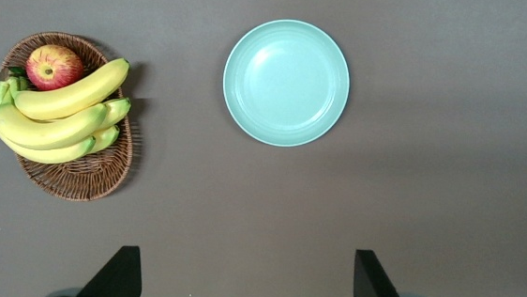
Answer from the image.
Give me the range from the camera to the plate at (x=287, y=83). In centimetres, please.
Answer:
59.4 cm
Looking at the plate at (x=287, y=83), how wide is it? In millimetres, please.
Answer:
201 mm
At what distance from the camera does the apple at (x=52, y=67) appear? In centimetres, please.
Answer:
53.6 cm
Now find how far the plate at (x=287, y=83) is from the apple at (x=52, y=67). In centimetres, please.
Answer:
35.6 cm
